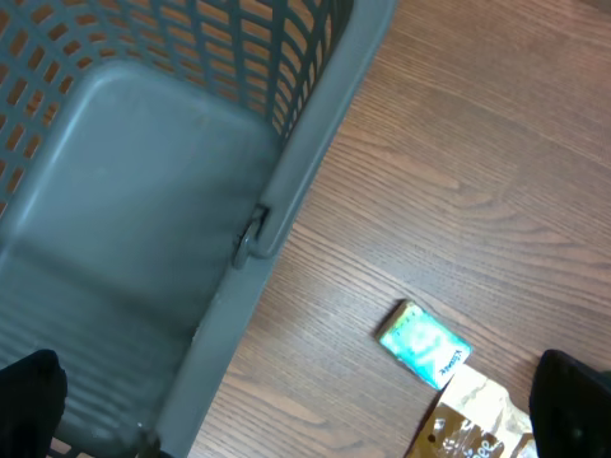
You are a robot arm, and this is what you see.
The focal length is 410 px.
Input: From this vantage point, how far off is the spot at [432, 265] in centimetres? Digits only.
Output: 44.2
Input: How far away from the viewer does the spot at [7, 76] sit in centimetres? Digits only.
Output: 32.2
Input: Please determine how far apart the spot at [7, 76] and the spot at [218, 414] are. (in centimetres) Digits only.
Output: 36.4
